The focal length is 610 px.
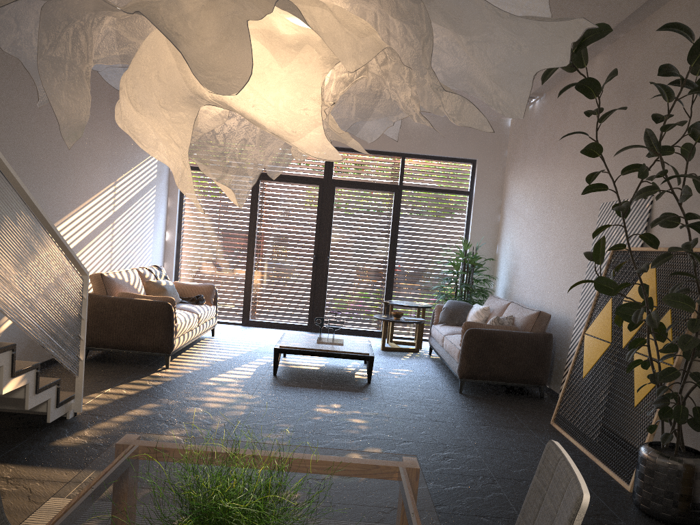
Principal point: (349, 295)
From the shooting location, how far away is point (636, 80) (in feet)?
17.1

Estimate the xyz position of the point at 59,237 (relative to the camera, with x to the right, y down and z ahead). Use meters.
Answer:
(-1.82, -0.37, 3.80)

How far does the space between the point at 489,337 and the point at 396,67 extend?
5267 millimetres

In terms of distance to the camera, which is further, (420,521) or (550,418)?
(550,418)

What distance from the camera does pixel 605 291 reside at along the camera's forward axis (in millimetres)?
4128

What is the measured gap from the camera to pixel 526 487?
3800mm

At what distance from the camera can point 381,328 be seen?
9.63 m

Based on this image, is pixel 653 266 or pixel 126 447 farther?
pixel 653 266

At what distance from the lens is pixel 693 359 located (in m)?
3.29

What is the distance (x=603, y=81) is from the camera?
5905 millimetres

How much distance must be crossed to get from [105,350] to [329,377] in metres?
2.31

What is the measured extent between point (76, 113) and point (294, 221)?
8.63m

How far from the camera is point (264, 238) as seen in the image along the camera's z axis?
31.4 feet

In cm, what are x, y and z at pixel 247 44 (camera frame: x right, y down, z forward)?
(-13, -33, 78)

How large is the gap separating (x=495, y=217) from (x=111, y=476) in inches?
332

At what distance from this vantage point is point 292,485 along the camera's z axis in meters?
1.74

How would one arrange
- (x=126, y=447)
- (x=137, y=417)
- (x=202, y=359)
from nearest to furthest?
(x=126, y=447), (x=137, y=417), (x=202, y=359)

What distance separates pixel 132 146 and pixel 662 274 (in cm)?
619

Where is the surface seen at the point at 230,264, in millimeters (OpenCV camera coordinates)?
(-1901, -490, 9590)

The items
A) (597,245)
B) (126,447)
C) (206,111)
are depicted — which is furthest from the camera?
(597,245)

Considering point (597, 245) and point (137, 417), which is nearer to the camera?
point (597, 245)

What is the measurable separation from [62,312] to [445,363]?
4.41 m

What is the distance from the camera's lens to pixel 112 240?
721cm
